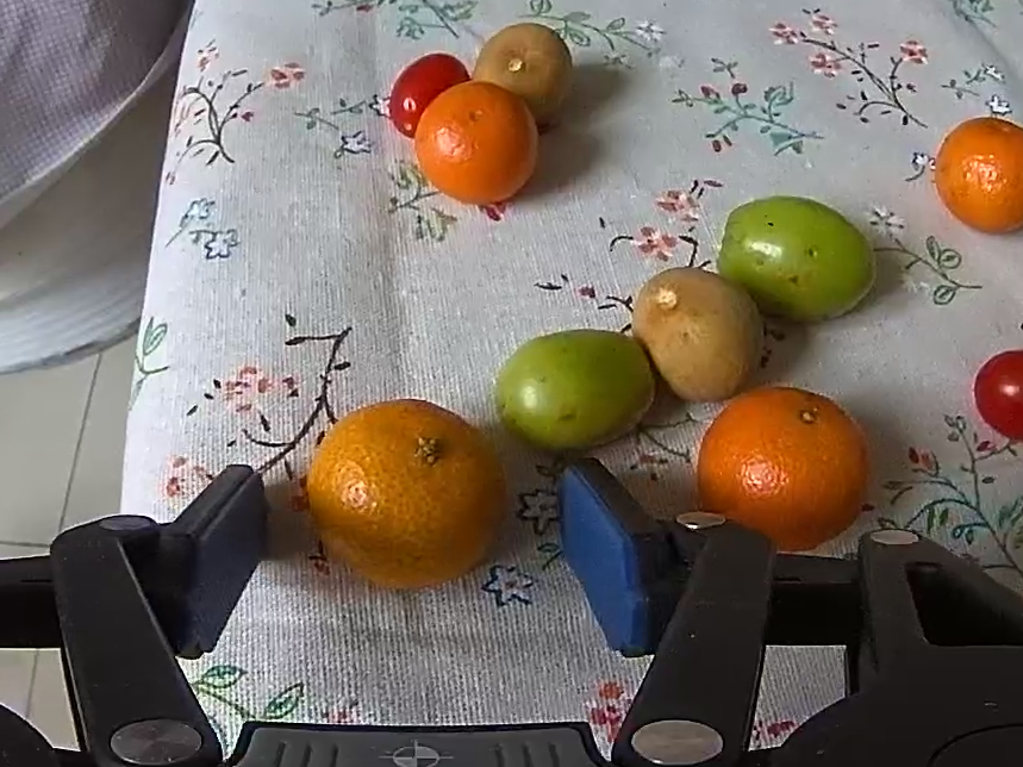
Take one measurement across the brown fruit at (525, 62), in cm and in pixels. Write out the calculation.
Actual size ≈ 2.4 cm
Opposite edges: (490, 38), (567, 91)
Size in the image = sqrt((567 - 490)^2 + (91 - 38)^2) = 93 px
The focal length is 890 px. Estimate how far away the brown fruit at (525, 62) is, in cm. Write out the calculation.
Depth = focal length * actual size / size in the image = 890 * 2.4 / 93 = 23.0 cm
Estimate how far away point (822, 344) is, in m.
0.190
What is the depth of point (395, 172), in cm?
22.8
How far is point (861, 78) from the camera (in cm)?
25.3
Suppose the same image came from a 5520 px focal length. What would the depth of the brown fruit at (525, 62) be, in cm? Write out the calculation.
Depth = focal length * actual size / size in the image = 5520 * 2.4 / 93 = 142.5 cm
